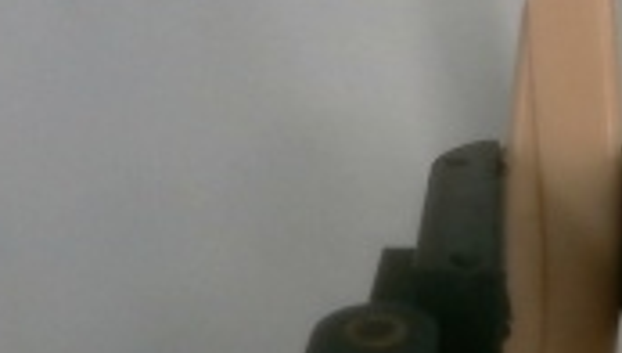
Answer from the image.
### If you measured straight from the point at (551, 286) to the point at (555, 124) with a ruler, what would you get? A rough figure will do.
0.02 meters

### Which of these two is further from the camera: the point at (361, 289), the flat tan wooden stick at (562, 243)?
the point at (361, 289)

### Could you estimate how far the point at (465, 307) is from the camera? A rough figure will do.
0.07 meters

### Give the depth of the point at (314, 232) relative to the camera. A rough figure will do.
0.14 meters

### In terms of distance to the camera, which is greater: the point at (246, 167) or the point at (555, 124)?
the point at (246, 167)

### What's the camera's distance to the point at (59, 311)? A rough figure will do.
0.15 meters

